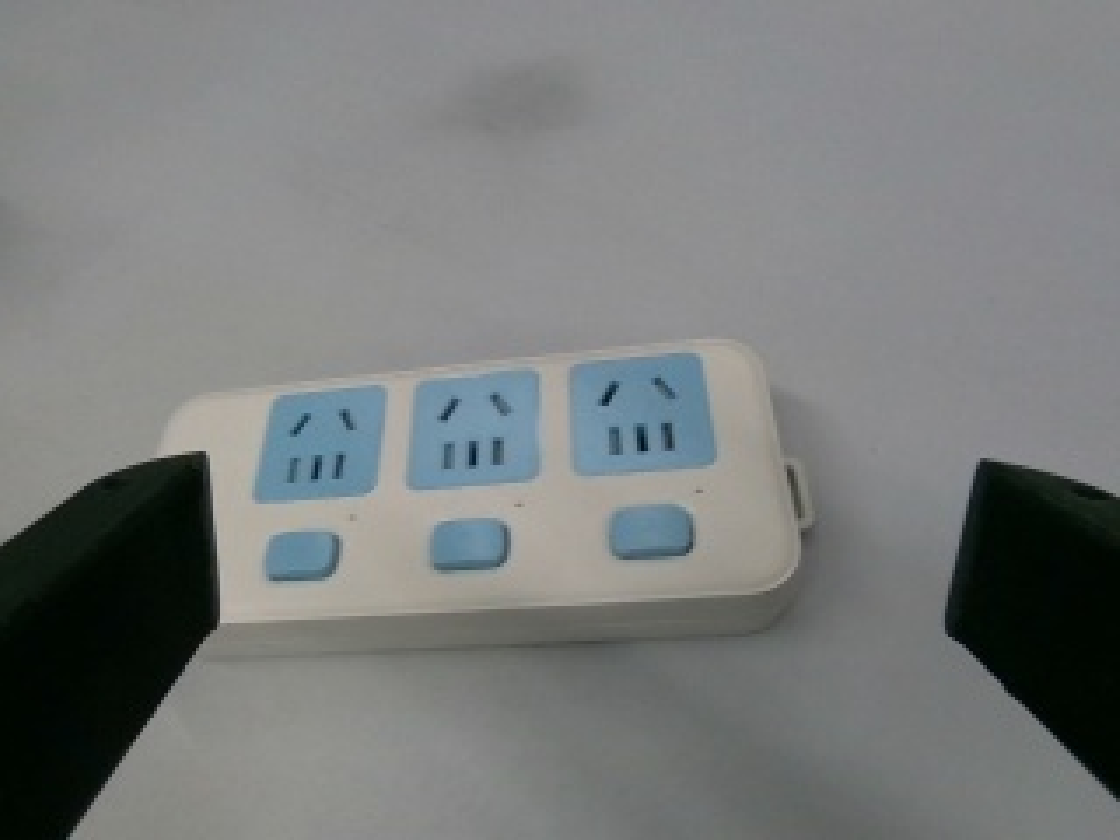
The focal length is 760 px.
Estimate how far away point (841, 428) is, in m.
0.208
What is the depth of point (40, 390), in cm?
28.1
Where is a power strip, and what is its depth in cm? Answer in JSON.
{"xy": [526, 498], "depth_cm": 18.3}
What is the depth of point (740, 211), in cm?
25.9
